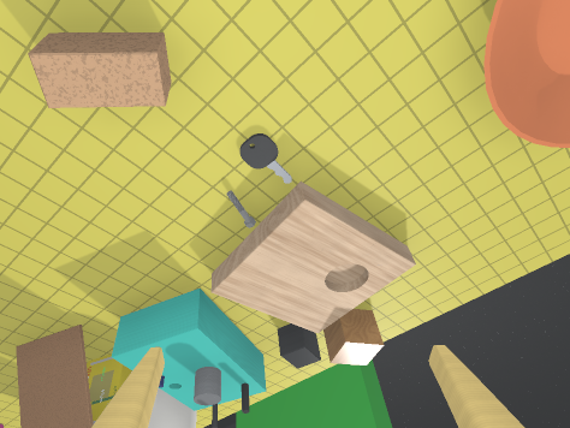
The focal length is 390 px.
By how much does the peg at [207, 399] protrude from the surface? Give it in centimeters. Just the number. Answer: 2.7
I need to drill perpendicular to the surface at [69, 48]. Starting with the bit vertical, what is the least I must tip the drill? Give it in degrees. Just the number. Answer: 88
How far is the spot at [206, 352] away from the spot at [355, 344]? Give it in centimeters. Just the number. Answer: 14.3
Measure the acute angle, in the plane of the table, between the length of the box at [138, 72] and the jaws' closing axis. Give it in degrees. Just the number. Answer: 1
